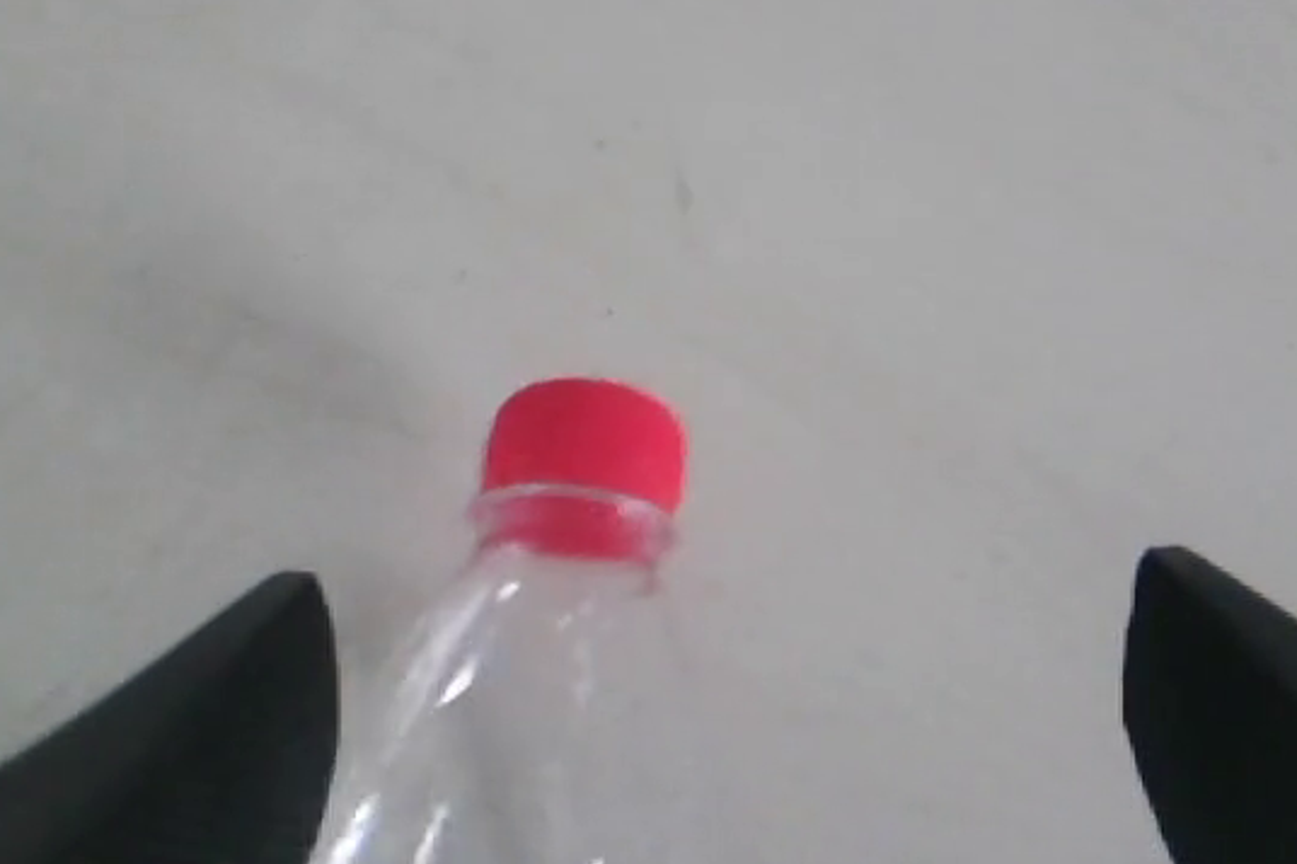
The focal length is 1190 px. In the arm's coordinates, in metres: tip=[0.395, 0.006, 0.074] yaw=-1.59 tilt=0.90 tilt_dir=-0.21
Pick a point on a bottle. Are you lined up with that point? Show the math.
Bottle: at (514, 763)
Spot straight below the gripper: (584, 785)
Gap right in the image ~ -0.012 m
Gap up in the image ~ 0.003 m
Image right, in the arm's axes = (cos(yaw), sin(yaw)) = (cos(-1.59), sin(-1.59)) = (-0.019, -1.000)
Image up, in the arm's axes = (-sin(yaw), cos(yaw)) = (1.000, -0.019)
Move = gap right * image right + gap up * image up = -0.012 * (-0.019, -1.000) + 0.003 * (1.000, -0.019) = (0.003, 0.012) m
Target = tip + move = (0.395, 0.006) + (0.003, 0.012) = (0.398, 0.018) m
Distance to move = sqrt(0.003**2 + 0.012**2) = 0.012 m
Lined up (within 0.02 m)? 0.012 < 0.02, so yes
